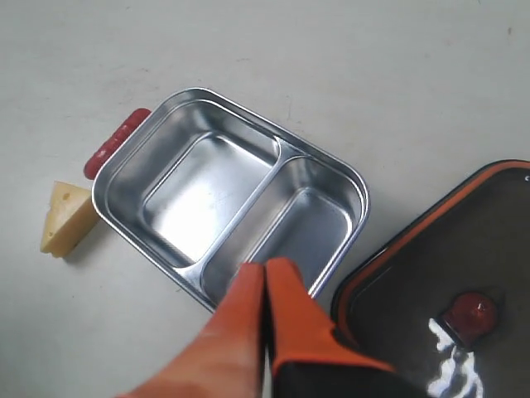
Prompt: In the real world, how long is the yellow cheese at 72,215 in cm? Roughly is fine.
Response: 7

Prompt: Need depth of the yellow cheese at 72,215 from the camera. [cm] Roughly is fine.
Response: 40

